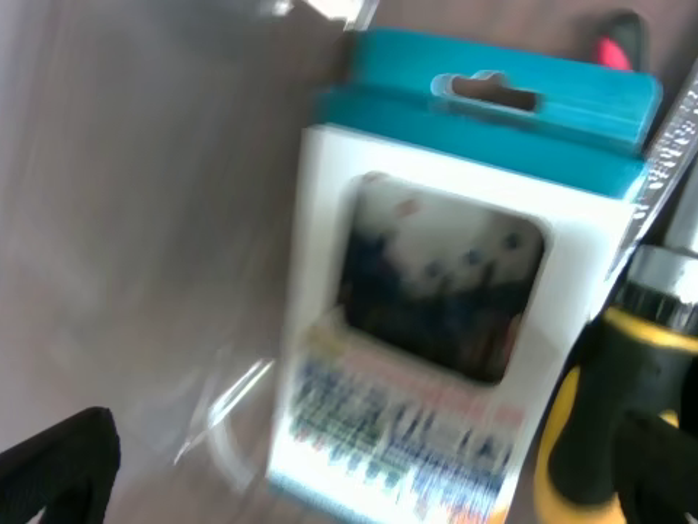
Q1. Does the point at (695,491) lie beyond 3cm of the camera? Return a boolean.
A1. True

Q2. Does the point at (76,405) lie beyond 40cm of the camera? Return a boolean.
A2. False

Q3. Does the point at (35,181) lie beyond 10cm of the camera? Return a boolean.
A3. True

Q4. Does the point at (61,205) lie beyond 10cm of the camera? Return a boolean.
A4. True

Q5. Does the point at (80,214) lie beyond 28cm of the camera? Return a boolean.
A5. False

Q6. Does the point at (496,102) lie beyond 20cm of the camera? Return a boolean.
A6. False

